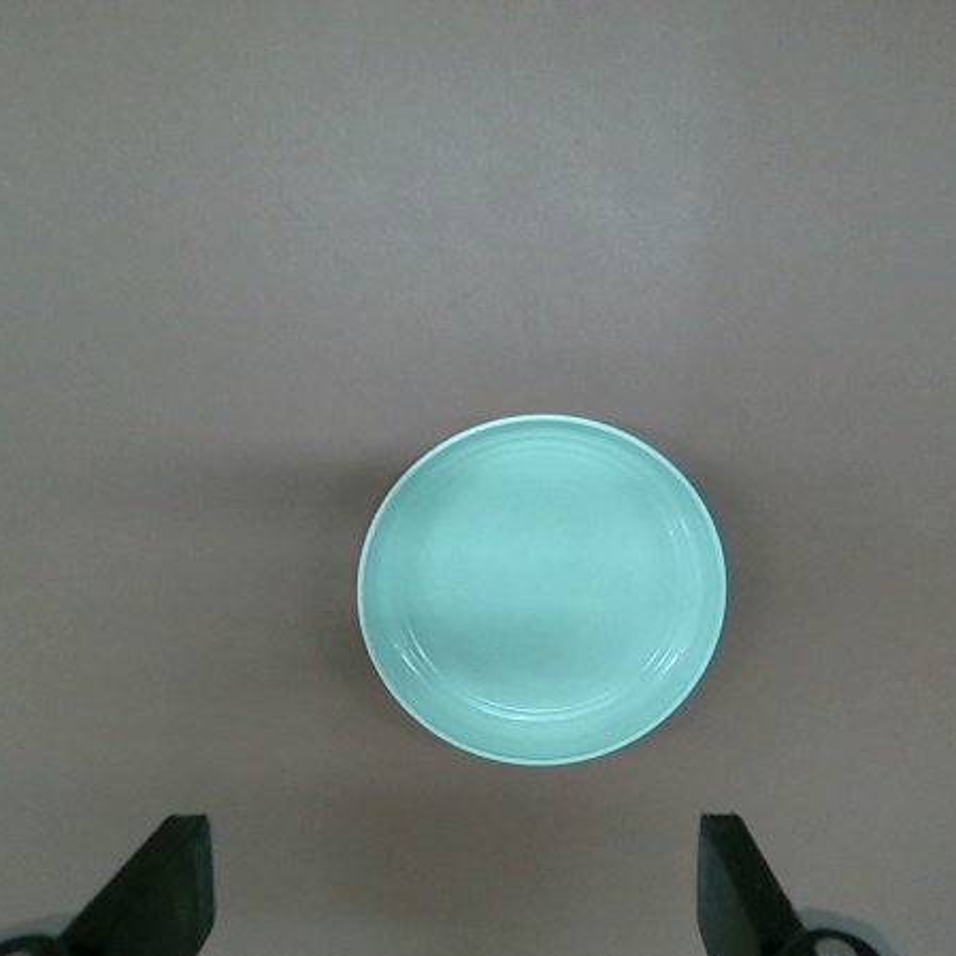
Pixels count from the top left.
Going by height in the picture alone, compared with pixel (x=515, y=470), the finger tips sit lower.
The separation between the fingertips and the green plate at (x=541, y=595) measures 304 millimetres.
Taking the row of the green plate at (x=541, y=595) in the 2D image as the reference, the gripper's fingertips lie below it.
